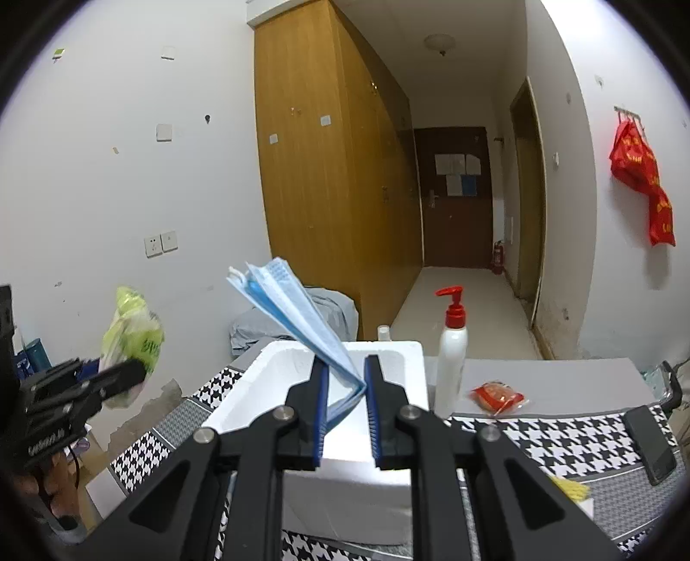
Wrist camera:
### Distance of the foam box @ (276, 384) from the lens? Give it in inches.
10.9 in

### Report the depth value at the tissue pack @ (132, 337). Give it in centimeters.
13.2 cm

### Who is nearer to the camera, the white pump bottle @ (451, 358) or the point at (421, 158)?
the white pump bottle @ (451, 358)

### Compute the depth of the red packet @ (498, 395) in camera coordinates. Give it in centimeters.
34.1 cm

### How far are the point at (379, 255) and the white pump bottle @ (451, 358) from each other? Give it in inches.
62.4 in

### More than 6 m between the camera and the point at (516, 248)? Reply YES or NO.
NO

